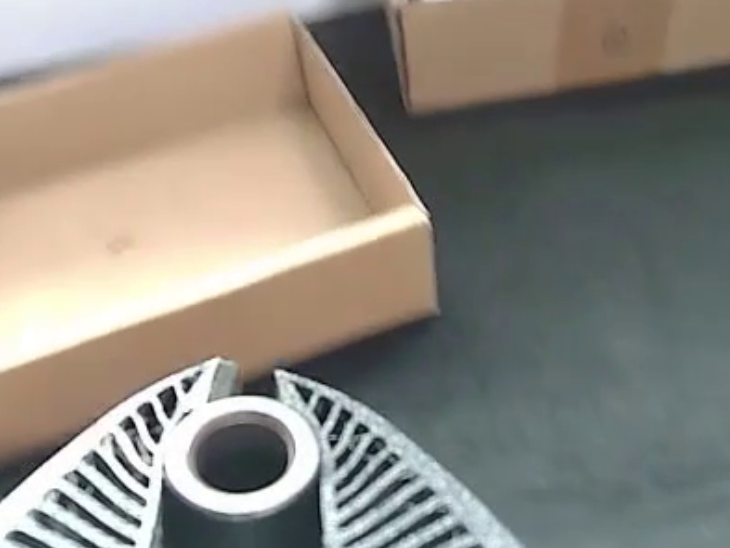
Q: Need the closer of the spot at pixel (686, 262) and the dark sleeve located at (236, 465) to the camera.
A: The dark sleeve located at (236, 465).
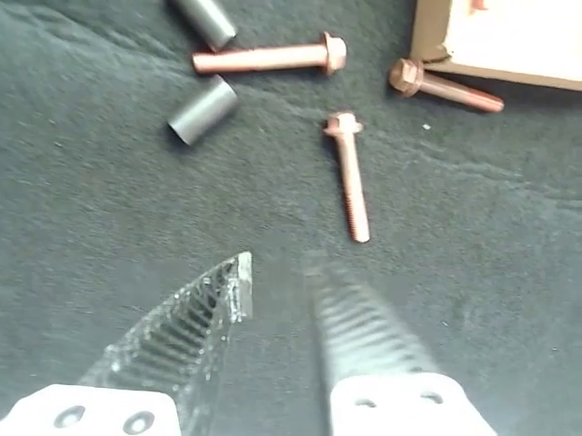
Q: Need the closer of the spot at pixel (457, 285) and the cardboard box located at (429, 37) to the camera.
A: The cardboard box located at (429, 37).
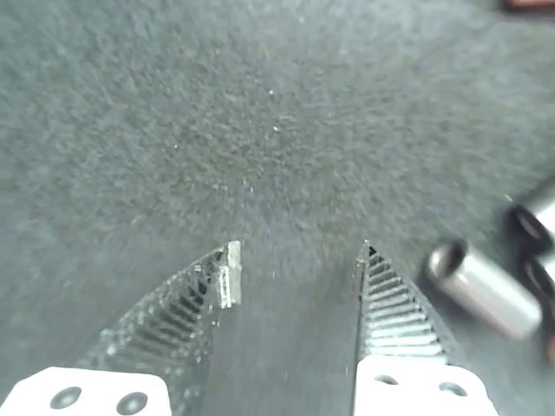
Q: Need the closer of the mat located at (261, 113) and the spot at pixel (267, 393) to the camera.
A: The mat located at (261, 113).
